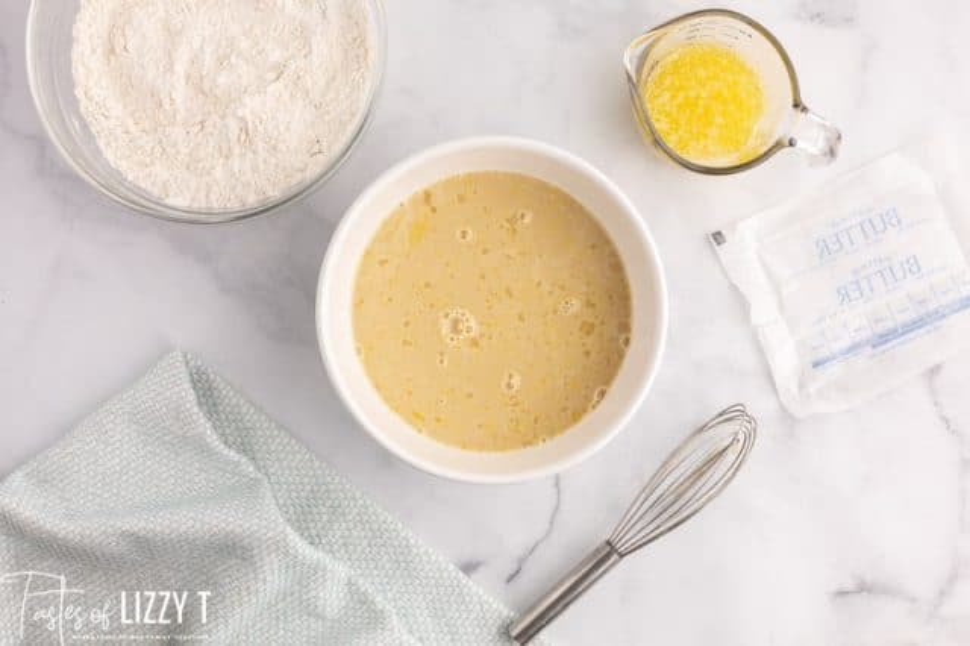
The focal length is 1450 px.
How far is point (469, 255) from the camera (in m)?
0.82
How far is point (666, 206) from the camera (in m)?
0.88
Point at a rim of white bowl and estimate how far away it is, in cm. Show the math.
Position in the image: (658, 320)
Endpoints: (422, 150), (567, 469)
Size in the image = √((567 - 422)² + (469 - 150)²) = 350 px
Physical size ≈ 19.4 cm
Depth = focal length · physical size / size in the image = 1450 · 19.4 / 350 = 80.4 cm
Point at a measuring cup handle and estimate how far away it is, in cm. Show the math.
Position in the image: (814, 135)
Endpoints: (794, 116), (835, 156)
Size in the image = √((835 - 794)² + (156 - 116)²) = 57 px
Physical size ≈ 3.4 cm
Depth = focal length · physical size / size in the image = 1450 · 3.4 / 57 = 86.5 cm
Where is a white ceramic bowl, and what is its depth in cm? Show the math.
Position in the image: (575, 187)
Endpoints: (317, 317), (666, 296)
Size in the image = √((666 - 317)² + (317 - 296)²) = 350 px
Physical size ≈ 19.8 cm
Depth = focal length · physical size / size in the image = 1450 · 19.8 / 350 = 82.0 cm
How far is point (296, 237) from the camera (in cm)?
87.3
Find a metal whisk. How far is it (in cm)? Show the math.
Position in the image: (655, 510)
Endpoints: (516, 640), (752, 419)
Size in the image = √((752 - 516)² + (640 - 419)²) = 323 px
Physical size ≈ 19.6 cm
Depth = focal length · physical size / size in the image = 1450 · 19.6 / 323 = 88.0 cm
